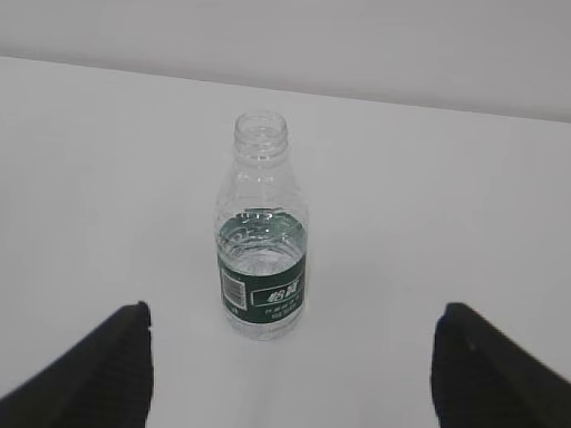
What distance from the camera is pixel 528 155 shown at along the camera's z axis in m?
0.550

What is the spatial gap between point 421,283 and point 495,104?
11.06 inches

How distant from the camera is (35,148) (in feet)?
1.786

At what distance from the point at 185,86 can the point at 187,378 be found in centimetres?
36.2

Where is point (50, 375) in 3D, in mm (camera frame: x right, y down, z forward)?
(-35, 24, 84)

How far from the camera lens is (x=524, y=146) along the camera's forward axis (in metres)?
0.560

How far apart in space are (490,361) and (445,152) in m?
0.488

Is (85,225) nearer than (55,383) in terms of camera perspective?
No

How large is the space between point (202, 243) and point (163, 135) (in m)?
0.157

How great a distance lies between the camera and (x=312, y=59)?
61.4cm

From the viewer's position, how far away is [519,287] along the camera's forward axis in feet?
1.426

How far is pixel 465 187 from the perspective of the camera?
51.4 centimetres

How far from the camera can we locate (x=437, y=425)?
0.354 m

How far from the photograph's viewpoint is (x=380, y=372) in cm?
38.1

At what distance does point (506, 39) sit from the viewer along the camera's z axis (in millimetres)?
555

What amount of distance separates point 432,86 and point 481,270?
0.250m

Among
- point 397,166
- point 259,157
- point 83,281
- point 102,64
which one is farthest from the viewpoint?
point 102,64

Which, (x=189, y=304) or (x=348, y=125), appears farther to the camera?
(x=348, y=125)

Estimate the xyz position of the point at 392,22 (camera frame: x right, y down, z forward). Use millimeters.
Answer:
(110, -198, 565)

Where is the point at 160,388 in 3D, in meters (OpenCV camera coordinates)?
(-0.084, 0.117, 0.370)

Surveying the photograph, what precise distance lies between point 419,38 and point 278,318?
352 mm

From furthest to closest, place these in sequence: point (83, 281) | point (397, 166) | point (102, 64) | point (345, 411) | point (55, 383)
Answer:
point (102, 64), point (397, 166), point (83, 281), point (345, 411), point (55, 383)

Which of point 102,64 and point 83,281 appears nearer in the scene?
point 83,281
